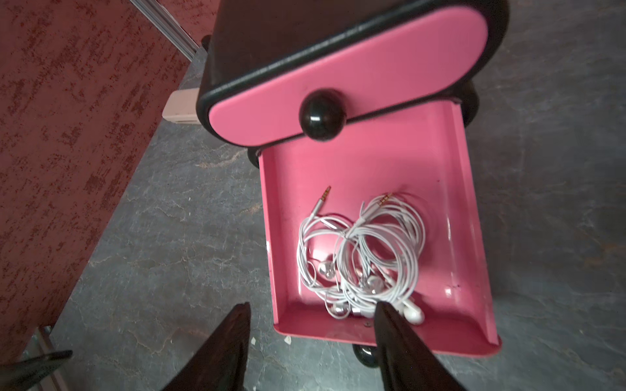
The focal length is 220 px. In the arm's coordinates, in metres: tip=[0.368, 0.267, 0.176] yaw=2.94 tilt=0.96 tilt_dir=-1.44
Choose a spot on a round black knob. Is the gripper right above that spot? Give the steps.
Round black knob: pixel (322, 110)
Where the gripper would land: (365, 307)
Offset right in the image ≈ 0.009 m (as if seen from straight overhead; perspective puts the point's pixel left of the landing spot)
Offset up in the image ≈ 0.101 m
Image right, in the arm's axes = (cos(yaw), sin(yaw)) = (cos(2.94), sin(2.94)) = (-0.980, 0.200)
Image up, in the arm's axes = (-sin(yaw), cos(yaw)) = (-0.200, -0.980)
Move = offset right * image right + offset up * image up = 0.009 * (-0.980, 0.200) + 0.101 * (-0.200, -0.980) = (-0.029, -0.097) m
Goal = tip + move = (0.368, 0.267) + (-0.029, -0.097) = (0.339, 0.170) m
Distance to move = sqrt((-0.029)^2 + (-0.097)^2) = 0.101 m
Lined up (within 0.02 m)? 0.101 >= 0.02, so no
